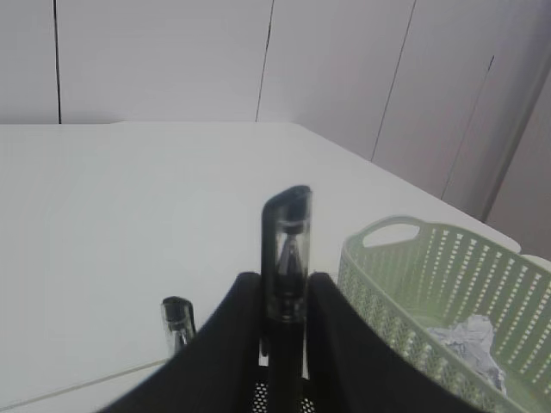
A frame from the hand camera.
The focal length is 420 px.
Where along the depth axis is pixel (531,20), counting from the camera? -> 1.199 m.
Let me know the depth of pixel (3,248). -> 0.393 m.
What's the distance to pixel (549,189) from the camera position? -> 1.313 m.
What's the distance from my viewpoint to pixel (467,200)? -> 1.446 m.
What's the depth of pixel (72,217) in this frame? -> 0.461 m.
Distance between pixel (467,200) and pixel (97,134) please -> 1.207 m.
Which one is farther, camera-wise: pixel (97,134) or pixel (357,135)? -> Pixel (357,135).
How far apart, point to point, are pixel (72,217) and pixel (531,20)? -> 1.298 m.
